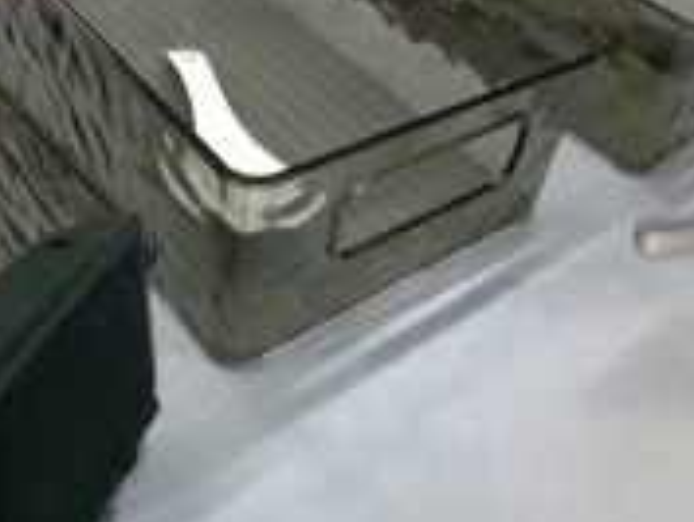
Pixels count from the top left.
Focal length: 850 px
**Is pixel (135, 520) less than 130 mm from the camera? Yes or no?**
no

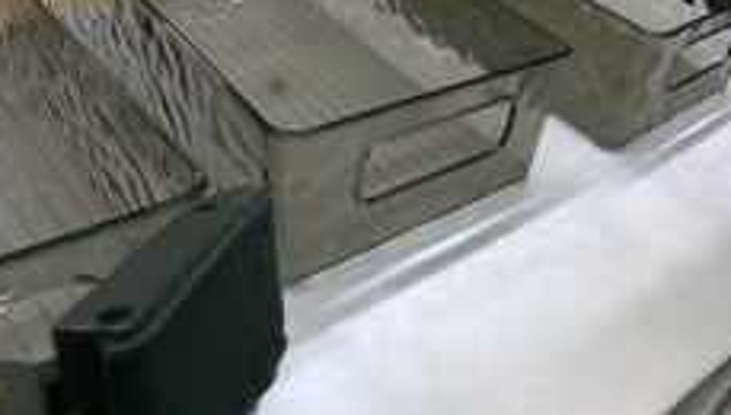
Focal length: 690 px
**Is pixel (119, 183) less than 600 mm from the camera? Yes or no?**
yes

